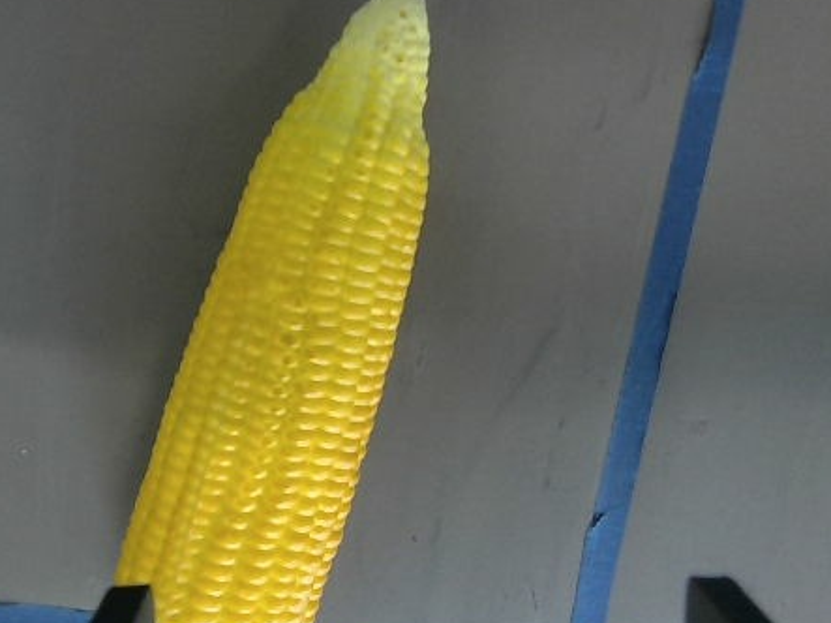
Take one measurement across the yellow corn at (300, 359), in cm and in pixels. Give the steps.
Physical span ≈ 4.6 cm
Endpoints: (194, 327), (381, 384)
Span in pixels = √((381 - 194)² + (384 - 327)²) = 195 px
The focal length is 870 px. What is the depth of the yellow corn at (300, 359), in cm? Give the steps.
Distance = focal length · physical span / span in pixels = 870 · 4.6 / 195 = 20.5 cm
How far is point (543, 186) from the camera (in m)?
0.23
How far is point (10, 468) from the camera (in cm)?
23.5
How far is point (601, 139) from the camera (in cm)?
22.7
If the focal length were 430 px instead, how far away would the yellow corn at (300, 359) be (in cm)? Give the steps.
Distance = focal length · physical span / span in pixels = 430 · 4.6 / 195 = 10.1 cm
